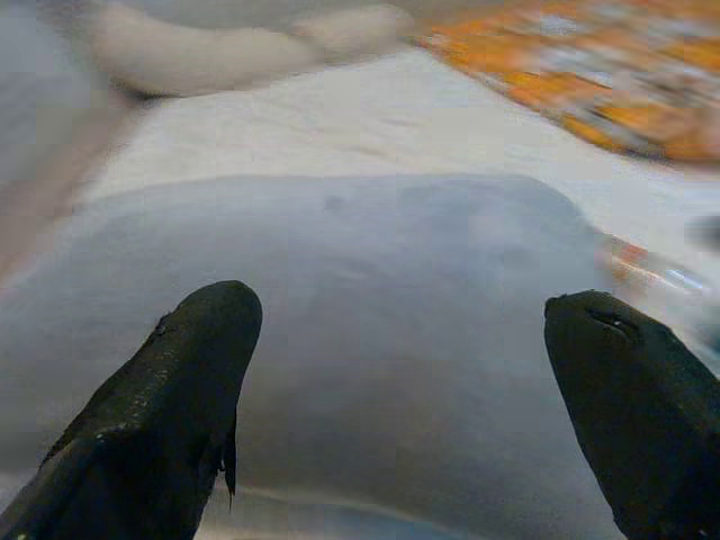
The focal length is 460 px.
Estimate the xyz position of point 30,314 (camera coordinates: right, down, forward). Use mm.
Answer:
(-169, 23, 231)

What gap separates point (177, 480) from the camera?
65 millimetres

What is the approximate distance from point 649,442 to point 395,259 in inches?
6.16

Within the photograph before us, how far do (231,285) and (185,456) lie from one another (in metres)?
0.04

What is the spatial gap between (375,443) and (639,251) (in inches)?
13.88

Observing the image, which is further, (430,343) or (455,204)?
(455,204)

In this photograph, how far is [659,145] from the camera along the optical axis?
523 millimetres

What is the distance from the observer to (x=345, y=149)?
690 mm

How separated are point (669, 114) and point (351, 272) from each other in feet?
1.92

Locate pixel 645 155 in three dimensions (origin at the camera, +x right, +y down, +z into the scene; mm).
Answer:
(337, -135, 540)

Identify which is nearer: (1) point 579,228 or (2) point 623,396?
(2) point 623,396

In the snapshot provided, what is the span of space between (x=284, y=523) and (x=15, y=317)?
0.18 m

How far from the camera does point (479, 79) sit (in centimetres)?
83.3

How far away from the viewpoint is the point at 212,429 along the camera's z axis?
0.245 ft

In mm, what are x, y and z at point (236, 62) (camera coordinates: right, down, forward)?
(-272, -446, 981)

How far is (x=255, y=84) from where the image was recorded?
0.97 meters

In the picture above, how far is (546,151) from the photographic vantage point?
59.3 centimetres

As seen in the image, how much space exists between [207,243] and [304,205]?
0.05 m

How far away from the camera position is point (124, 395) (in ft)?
0.20

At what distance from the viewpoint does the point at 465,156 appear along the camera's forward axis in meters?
0.62

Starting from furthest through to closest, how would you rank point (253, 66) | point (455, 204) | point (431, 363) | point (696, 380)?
point (253, 66) → point (455, 204) → point (431, 363) → point (696, 380)

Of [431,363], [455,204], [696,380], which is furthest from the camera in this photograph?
[455,204]

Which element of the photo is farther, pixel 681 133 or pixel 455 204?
pixel 681 133
